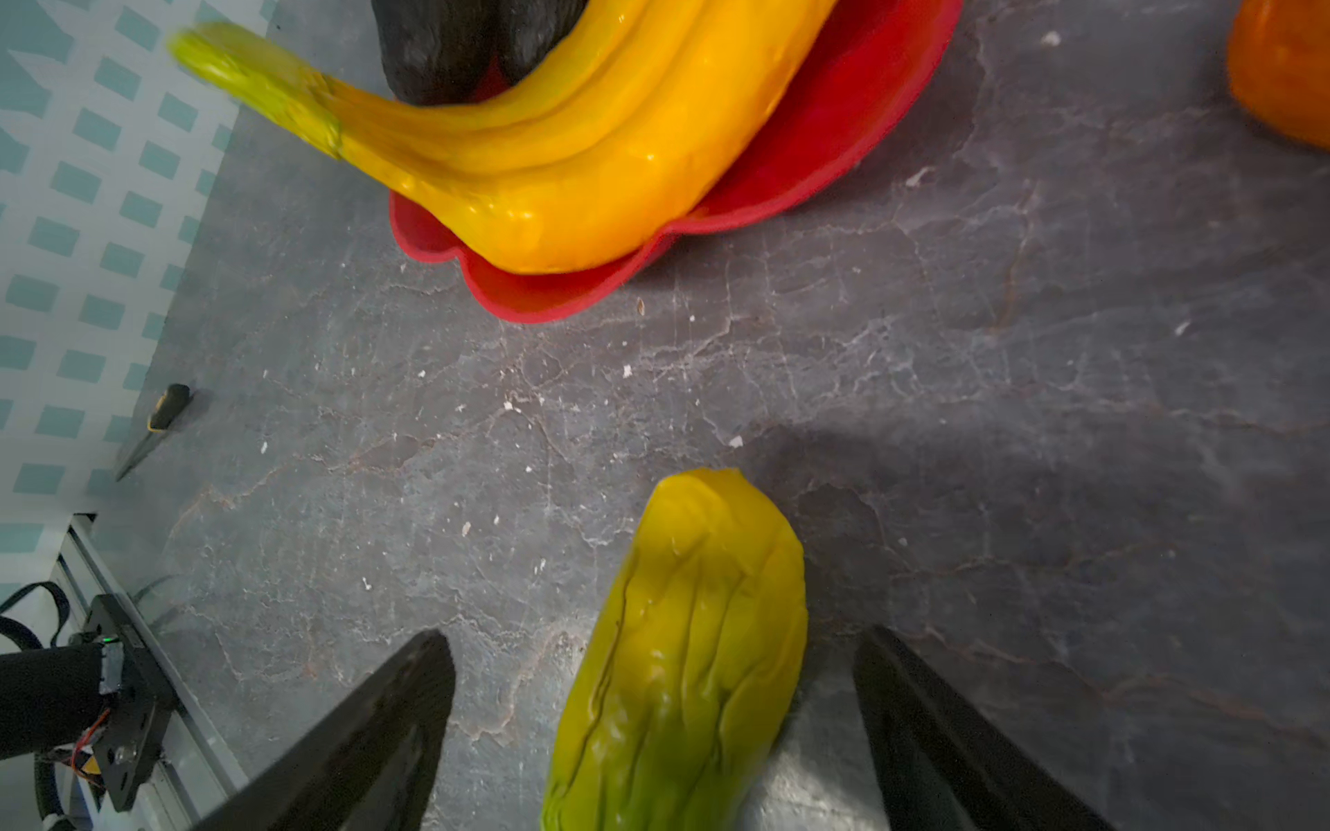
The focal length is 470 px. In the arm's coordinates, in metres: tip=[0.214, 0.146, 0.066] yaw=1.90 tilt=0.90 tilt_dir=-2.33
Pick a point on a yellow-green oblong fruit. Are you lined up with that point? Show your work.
Yellow-green oblong fruit: pixel (686, 682)
Going straight down, the gripper lands at: (673, 652)
Error right in the picture ≈ 0.002 m
Error up in the picture ≈ -0.005 m
Picture right, in the arm's axes = (cos(yaw), sin(yaw)) = (cos(1.90), sin(1.90)) = (-0.323, 0.946)
Picture up, in the arm's axes = (-sin(yaw), cos(yaw)) = (-0.946, -0.323)
Move = error right × picture right + error up × picture up = 0.002 × (-0.323, 0.946) + (-0.005) × (-0.946, -0.323) = (0.004, 0.004) m
Goal = tip + move = (0.214, 0.146) + (0.004, 0.004) = (0.218, 0.150) m
Length of the move = √(0.004² + 0.004²) = 0.006 m
Lined up (within 0.02 m)? 0.006 < 0.02, so yes
